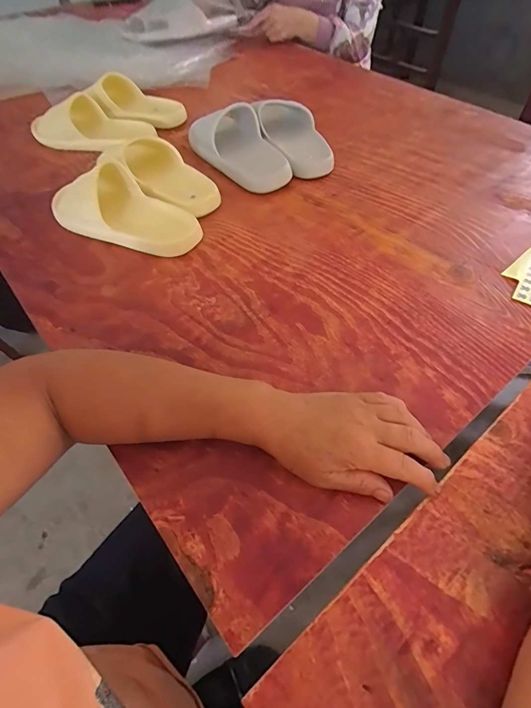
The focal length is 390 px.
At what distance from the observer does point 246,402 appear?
33.0 centimetres

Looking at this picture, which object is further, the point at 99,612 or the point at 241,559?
the point at 99,612

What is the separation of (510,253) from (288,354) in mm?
351

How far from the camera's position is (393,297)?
474 mm

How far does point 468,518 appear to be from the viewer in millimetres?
317

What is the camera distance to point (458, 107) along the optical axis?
2.574ft

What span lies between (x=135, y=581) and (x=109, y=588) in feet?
0.102

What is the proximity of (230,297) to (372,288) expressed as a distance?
0.178 metres

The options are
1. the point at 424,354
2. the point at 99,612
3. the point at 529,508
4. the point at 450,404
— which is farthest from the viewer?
the point at 99,612

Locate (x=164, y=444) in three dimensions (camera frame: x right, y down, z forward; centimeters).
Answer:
(-9.4, 8.4, 36.0)

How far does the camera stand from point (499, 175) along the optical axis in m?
0.649

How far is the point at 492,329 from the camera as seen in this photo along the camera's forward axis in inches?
17.25

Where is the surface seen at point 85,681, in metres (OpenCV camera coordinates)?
(-0.111, 0.202, 0.239)

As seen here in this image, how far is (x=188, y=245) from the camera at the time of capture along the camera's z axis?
528 mm

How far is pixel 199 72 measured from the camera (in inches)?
40.05

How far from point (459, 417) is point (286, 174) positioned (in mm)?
447

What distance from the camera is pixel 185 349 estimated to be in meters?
0.432

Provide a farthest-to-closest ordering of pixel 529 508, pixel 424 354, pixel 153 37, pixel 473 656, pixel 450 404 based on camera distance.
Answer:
1. pixel 153 37
2. pixel 424 354
3. pixel 450 404
4. pixel 529 508
5. pixel 473 656

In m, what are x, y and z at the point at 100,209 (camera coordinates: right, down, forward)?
(-0.234, -0.205, 0.550)

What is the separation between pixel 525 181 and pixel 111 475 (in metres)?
1.295

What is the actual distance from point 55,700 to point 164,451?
17.6 cm

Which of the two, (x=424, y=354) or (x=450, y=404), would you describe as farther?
(x=424, y=354)
